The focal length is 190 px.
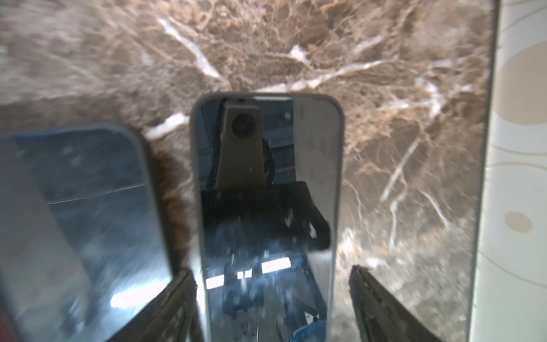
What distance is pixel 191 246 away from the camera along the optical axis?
0.341 feet

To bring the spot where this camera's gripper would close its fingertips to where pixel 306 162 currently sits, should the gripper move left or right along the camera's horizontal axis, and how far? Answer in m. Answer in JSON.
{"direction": "right", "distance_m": 0.020}

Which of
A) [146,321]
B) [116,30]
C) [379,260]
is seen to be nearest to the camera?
[146,321]

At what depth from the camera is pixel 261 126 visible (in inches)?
3.92

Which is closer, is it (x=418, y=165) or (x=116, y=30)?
(x=116, y=30)

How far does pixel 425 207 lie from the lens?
127 mm

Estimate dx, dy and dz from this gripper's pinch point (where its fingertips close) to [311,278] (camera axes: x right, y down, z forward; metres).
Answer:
(0.025, 0.015, 0.028)

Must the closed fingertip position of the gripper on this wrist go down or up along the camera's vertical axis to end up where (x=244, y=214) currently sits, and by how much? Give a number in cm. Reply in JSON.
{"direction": "up", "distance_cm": 2.7}

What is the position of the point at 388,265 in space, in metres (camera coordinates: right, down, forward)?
(0.078, 0.061, 0.130)

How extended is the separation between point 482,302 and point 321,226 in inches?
6.28

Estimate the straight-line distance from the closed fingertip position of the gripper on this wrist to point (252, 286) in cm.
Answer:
2.9

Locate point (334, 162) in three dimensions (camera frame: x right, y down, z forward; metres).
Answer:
(0.035, -0.004, 0.110)

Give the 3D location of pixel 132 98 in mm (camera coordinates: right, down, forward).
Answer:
(-65, -31, 88)

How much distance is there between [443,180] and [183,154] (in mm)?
159

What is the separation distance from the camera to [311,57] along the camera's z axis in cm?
9.8

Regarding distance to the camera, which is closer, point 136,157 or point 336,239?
point 136,157

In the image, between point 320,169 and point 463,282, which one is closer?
point 320,169

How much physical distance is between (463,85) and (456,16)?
0.036 metres

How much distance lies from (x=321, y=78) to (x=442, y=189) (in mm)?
107

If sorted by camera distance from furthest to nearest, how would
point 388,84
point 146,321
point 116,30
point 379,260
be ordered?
point 379,260, point 388,84, point 116,30, point 146,321

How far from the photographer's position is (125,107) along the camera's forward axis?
8.8 cm

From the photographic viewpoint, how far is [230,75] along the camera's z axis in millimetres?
93

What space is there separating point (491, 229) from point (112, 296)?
0.801 feet

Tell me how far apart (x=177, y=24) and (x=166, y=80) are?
0.077 ft

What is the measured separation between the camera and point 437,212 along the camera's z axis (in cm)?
12.9

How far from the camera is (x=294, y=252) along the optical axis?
0.380ft

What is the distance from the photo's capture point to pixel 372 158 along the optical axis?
11.4cm
